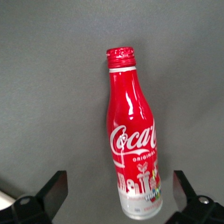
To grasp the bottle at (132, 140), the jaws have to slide right.
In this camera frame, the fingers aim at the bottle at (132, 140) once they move up.
